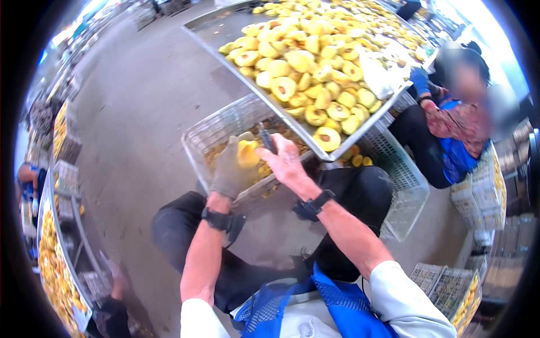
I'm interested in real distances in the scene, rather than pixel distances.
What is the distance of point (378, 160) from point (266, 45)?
810mm

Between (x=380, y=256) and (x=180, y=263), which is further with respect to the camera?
(x=180, y=263)

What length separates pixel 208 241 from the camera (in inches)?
12.61

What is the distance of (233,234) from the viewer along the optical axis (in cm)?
37.3

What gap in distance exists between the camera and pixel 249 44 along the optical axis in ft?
1.645

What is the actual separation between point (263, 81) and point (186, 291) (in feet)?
1.942

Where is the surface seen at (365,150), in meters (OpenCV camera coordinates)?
(0.511, -0.135, 0.908)

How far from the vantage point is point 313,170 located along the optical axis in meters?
0.918

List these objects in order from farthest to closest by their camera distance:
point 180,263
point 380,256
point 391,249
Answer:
1. point 391,249
2. point 180,263
3. point 380,256

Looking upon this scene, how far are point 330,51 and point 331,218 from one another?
20.76 inches

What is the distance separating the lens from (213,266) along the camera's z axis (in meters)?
0.312

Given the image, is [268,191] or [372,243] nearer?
[372,243]

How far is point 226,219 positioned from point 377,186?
36.2 cm

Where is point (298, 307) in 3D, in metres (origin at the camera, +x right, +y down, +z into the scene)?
(0.043, 0.290, 0.289)

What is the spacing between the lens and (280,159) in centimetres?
36.5

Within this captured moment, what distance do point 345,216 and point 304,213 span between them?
9.4cm

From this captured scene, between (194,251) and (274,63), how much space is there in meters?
0.561

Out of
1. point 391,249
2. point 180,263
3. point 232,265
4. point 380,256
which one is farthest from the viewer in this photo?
point 391,249

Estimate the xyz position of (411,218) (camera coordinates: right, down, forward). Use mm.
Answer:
(632, 211, 619)

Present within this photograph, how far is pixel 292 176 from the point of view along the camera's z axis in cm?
34.9

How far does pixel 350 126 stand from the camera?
0.475 m

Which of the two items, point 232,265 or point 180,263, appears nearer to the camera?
point 180,263

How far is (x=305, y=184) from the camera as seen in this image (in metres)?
0.345
